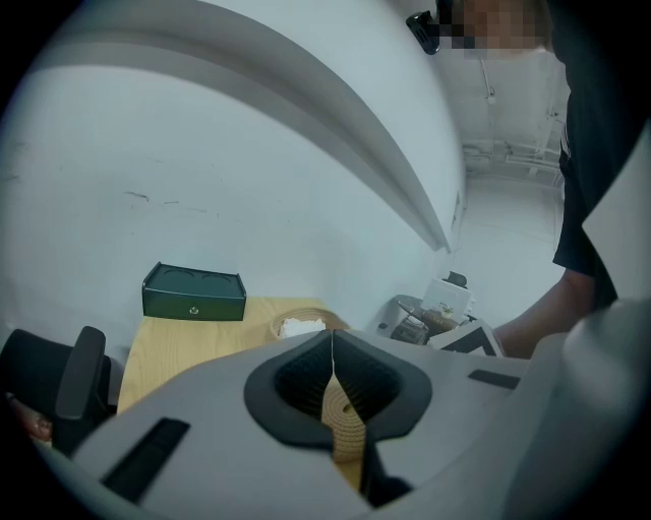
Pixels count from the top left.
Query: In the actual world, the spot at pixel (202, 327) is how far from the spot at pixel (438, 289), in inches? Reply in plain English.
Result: Between the spot at pixel (202, 327) and the spot at pixel (438, 289), the distance is 49.4 inches.
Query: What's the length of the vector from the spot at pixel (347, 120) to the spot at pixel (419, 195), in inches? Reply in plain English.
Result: As the crow flies, the spot at pixel (347, 120) to the spot at pixel (419, 195) is 27.7 inches.
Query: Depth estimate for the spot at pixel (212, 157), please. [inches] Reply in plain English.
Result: The camera sees the spot at pixel (212, 157) at a depth of 12.3 inches.
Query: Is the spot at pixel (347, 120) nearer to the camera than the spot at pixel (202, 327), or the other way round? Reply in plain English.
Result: When the spot at pixel (202, 327) and the spot at pixel (347, 120) are compared by distance to the camera, the closer is the spot at pixel (202, 327).
